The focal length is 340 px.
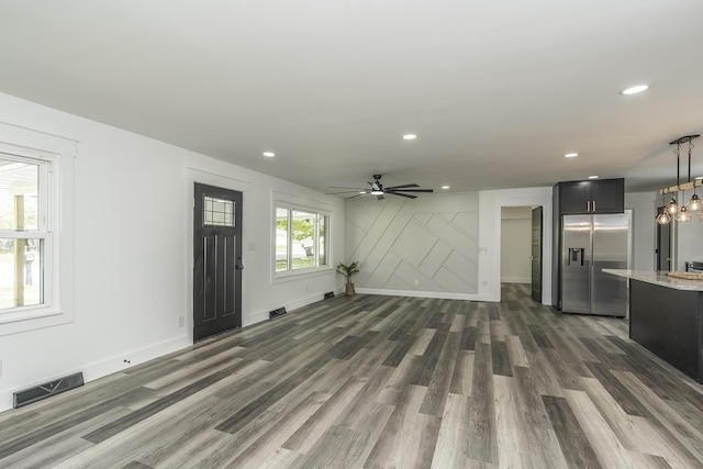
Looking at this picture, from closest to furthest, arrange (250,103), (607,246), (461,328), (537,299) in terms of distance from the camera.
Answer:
(250,103) < (461,328) < (607,246) < (537,299)

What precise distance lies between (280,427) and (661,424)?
2.75 m

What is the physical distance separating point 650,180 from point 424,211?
417 cm

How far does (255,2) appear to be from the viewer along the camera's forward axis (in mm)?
1596

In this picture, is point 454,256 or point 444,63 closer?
point 444,63

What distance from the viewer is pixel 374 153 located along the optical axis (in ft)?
14.2

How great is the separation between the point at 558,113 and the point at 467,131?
0.79 meters

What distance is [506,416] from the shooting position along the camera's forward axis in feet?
8.44

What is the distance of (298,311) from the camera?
6.37 meters

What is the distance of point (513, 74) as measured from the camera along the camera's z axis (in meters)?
2.26

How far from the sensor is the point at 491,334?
4.86 metres

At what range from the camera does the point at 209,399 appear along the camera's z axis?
2.85m

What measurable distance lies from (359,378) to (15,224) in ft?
10.7

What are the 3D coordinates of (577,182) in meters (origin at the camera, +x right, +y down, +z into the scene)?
(4.15, -0.95, 6.28)

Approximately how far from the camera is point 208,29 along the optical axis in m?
1.79

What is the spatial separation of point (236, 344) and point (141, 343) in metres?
1.06

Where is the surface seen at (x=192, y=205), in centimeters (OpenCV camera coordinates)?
(-201, -36, 433)

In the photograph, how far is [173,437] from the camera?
2303mm

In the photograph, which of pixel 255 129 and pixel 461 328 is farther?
pixel 461 328

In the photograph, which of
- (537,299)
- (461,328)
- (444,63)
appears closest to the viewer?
(444,63)

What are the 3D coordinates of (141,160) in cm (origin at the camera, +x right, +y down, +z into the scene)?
(-229, -80, 373)

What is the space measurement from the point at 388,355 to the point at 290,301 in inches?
116

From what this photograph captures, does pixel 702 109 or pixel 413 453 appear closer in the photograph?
pixel 413 453
